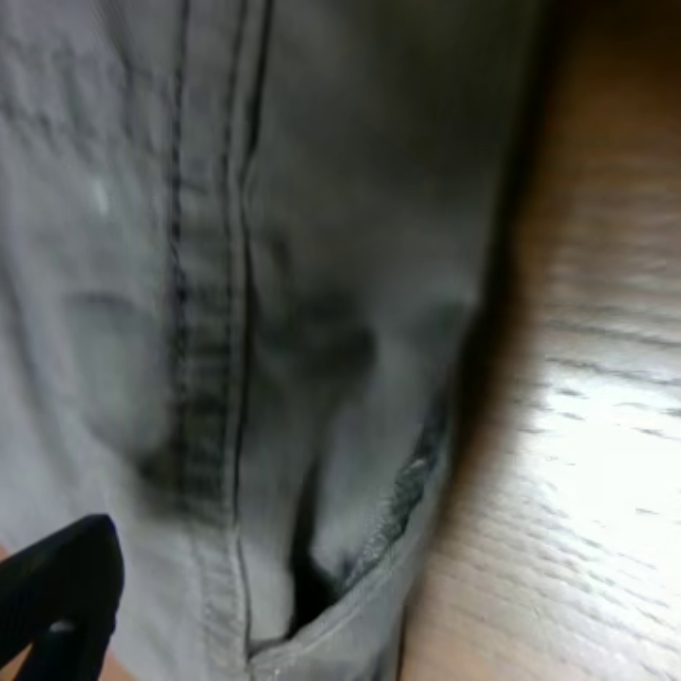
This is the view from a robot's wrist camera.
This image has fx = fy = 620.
- how far to the grey cloth near (161, 192) from the fingertips
Report lengths in centimeters.
- The fingertips are 10 centimetres from the grey cloth near (161, 192).
